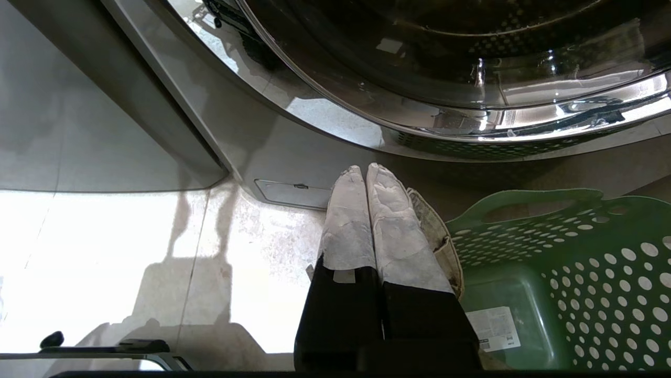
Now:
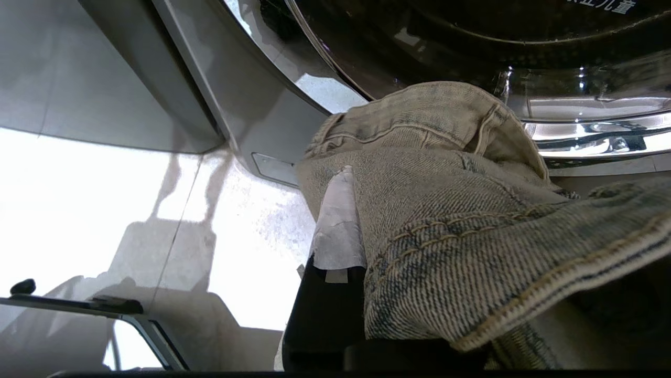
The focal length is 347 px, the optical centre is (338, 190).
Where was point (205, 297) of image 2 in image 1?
[229, 328]
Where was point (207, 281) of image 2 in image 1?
[229, 312]
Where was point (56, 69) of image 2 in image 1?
[63, 128]
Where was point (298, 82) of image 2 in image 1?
[289, 107]
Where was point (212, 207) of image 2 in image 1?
[224, 238]
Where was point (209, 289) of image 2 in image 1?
[232, 319]
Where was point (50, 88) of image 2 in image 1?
[60, 147]
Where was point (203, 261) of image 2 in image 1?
[222, 293]
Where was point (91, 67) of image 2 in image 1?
[95, 122]
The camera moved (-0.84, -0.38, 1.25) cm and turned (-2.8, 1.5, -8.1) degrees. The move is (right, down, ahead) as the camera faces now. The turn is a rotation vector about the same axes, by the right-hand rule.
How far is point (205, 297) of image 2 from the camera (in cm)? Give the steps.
Same point in image 1: (229, 328)
Lens distortion: small
With the camera's turn undone = (229, 328) rotated by (2.8, -1.5, 8.1) degrees = (204, 293)
Shift in y = 293 − 297 = -4 px, too small to triangulate
Depth ≈ 63.7 cm
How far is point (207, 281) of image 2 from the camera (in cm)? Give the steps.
Same point in image 1: (229, 312)
Lens distortion: small
With the camera's turn undone = (229, 312) rotated by (2.8, -1.5, 8.1) degrees = (206, 277)
Shift in y = 277 − 281 = -4 px, too small to triangulate
Depth ≈ 64.7 cm
